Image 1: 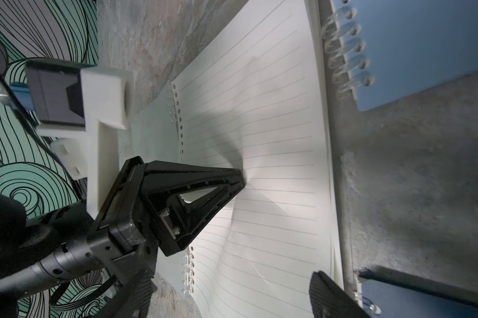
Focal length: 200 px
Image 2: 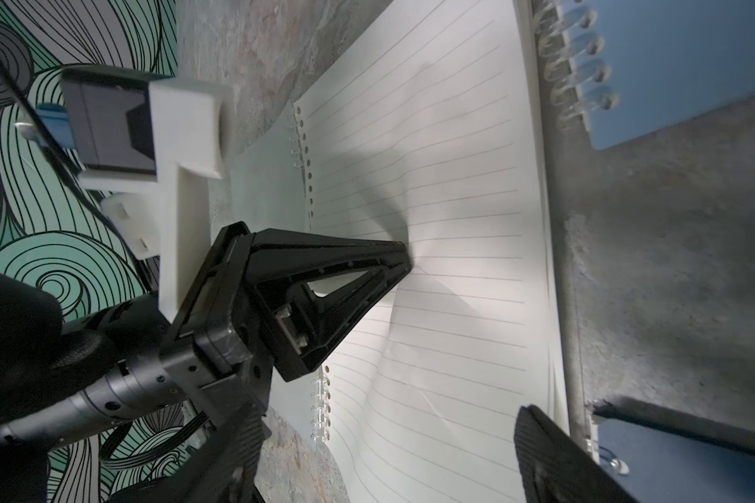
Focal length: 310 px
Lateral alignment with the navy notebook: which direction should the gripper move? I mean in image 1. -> right
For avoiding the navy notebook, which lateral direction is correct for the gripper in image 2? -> left
